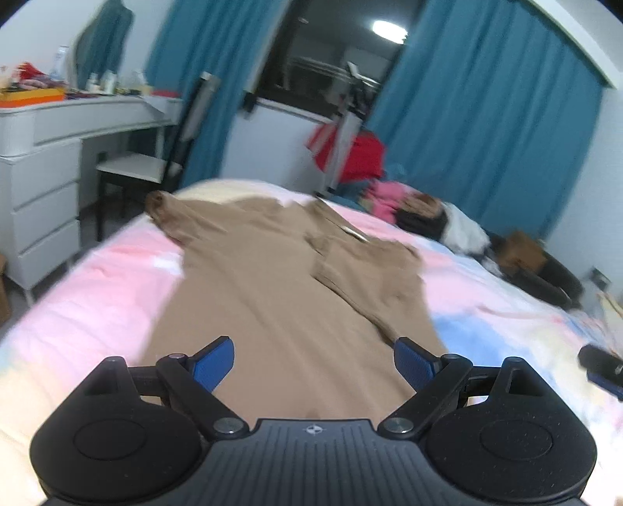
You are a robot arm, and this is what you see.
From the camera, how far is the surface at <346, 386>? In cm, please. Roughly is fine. 28
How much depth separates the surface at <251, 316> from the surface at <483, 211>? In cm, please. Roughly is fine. 138
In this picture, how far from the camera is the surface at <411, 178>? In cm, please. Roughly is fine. 164
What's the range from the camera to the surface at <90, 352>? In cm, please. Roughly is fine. 20
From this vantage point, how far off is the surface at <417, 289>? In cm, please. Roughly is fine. 48
